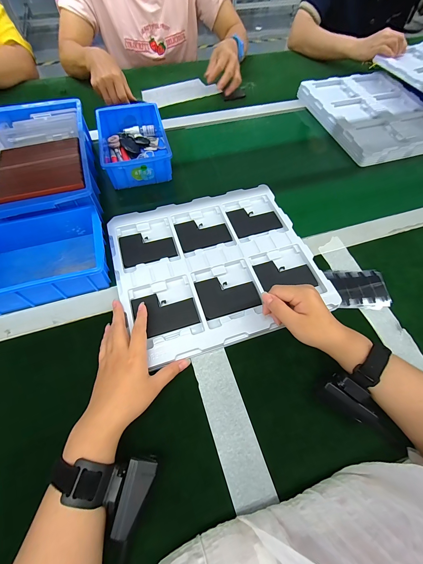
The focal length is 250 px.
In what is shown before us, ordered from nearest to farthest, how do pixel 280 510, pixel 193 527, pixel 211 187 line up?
pixel 280 510 < pixel 193 527 < pixel 211 187

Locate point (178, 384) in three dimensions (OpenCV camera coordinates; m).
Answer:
(-0.045, 0.137, 0.335)

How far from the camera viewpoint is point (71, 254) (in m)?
0.440

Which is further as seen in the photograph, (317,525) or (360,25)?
(360,25)

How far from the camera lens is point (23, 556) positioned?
22.9cm

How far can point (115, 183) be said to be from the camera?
0.509m

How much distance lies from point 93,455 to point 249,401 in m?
0.191

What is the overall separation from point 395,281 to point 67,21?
1.098 metres

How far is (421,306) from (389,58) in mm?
738

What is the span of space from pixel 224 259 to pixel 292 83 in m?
0.670

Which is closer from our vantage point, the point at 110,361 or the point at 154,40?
the point at 110,361

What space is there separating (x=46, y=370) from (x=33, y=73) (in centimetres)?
93.9

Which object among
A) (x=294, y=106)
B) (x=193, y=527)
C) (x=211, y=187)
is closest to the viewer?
(x=193, y=527)

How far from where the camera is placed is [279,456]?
307 mm

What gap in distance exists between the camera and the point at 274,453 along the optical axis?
1.013 ft

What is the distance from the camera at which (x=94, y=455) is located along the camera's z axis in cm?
25.6

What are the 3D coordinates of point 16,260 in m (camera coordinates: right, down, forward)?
(-0.332, -0.037, 0.426)

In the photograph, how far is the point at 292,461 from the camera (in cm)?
30.6

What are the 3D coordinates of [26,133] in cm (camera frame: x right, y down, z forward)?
(-36.1, -28.9, 48.8)

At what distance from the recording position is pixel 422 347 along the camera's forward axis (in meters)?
0.383

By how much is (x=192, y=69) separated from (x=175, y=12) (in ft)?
0.688

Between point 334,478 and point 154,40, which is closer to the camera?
point 334,478

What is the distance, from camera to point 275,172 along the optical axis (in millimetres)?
674
